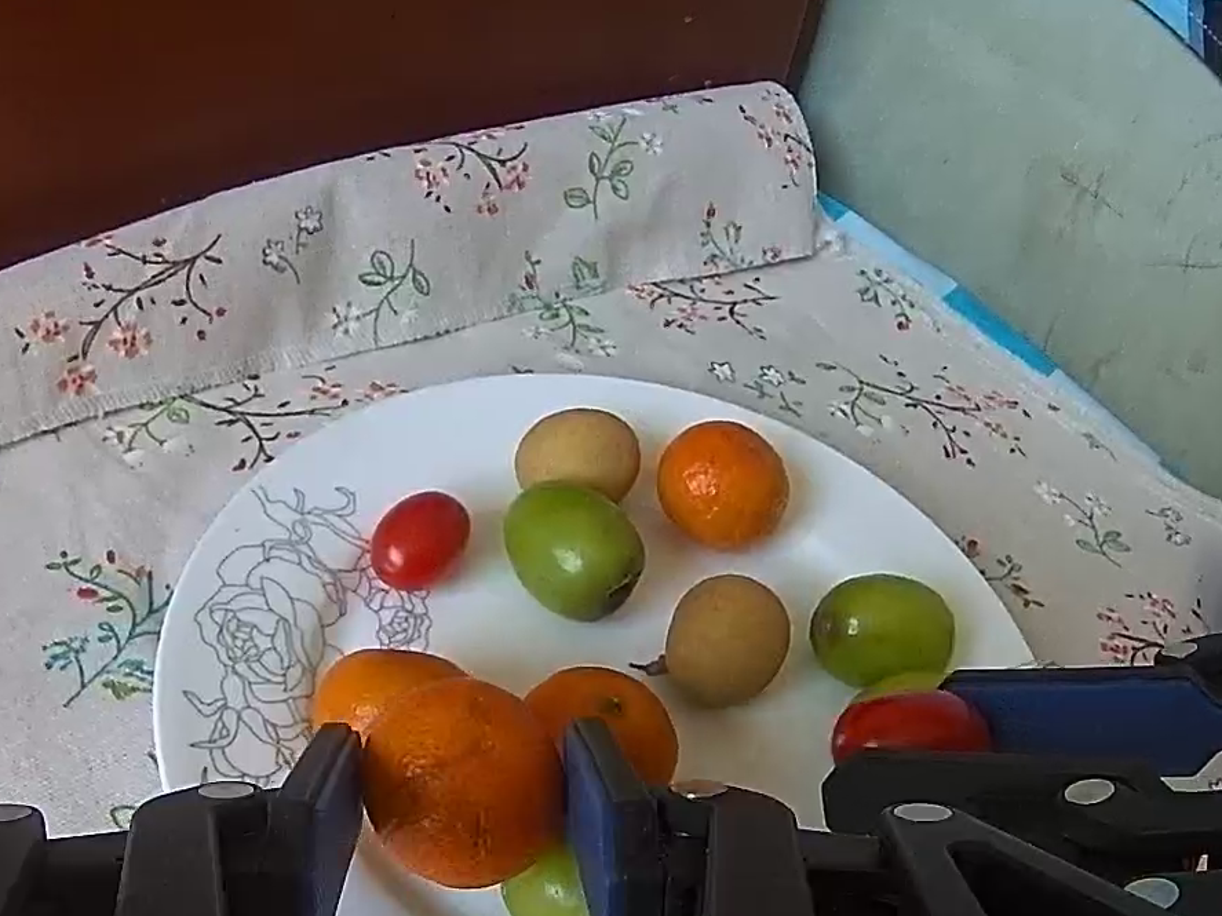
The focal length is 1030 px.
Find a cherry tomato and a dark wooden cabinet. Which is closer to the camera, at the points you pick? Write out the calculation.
Cherry tomato: pixel (420, 537), depth ≈ 22.7 cm
Dark wooden cabinet: pixel (223, 29), depth ≈ 26.2 cm
Comparison: 22.7 < 26.2
Closer to the camera: cherry tomato
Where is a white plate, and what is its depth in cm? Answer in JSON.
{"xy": [250, 608], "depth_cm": 21.4}
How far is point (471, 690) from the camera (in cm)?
14.9
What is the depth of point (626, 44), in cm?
34.6
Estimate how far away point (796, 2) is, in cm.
38.1
